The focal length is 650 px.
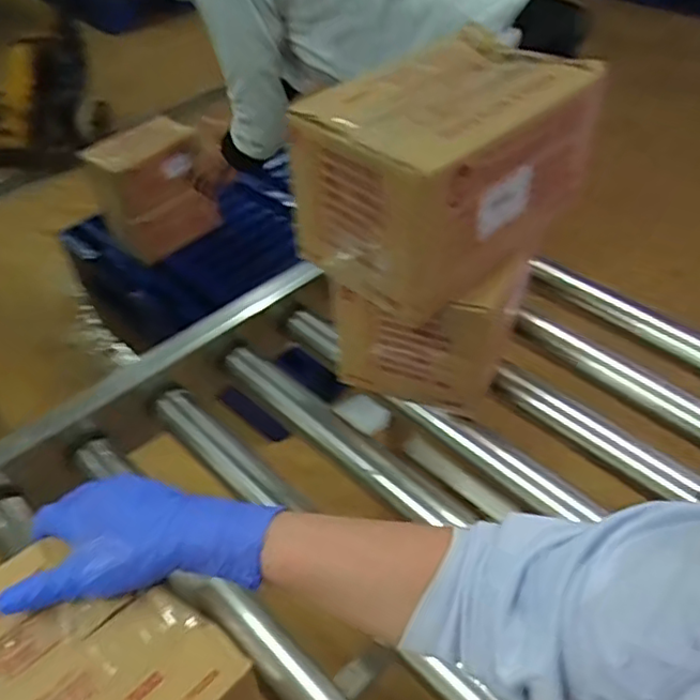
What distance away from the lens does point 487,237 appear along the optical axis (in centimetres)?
58.8

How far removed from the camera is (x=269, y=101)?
1134 millimetres

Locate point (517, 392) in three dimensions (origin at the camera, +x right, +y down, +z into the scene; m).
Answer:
(0.193, 0.049, 0.748)

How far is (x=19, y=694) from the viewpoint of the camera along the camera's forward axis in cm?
36.7

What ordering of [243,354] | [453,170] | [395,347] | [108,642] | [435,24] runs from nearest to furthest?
[108,642], [453,170], [395,347], [243,354], [435,24]

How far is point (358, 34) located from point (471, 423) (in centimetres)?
65.1

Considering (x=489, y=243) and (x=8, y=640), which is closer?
(x=8, y=640)

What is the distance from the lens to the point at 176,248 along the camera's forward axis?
6.042 ft

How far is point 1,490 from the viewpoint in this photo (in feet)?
2.17

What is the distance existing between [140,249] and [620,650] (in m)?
1.71

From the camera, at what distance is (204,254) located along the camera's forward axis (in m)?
1.89

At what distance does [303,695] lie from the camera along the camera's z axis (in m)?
0.52

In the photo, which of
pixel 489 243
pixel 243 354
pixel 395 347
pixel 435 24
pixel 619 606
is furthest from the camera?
pixel 435 24

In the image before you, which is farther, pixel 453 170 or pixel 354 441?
pixel 354 441

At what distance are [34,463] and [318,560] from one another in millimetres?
417

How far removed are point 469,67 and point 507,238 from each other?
161 millimetres

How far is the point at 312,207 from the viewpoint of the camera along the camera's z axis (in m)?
0.59

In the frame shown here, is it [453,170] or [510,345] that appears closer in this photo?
[453,170]

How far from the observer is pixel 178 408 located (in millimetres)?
728

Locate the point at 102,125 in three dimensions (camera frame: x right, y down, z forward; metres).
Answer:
(-0.979, -0.886, 2.565)

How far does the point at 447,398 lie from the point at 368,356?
0.10 metres

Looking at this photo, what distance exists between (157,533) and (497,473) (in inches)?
15.27

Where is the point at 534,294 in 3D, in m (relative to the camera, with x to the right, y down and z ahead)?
(0.251, -0.075, 0.883)
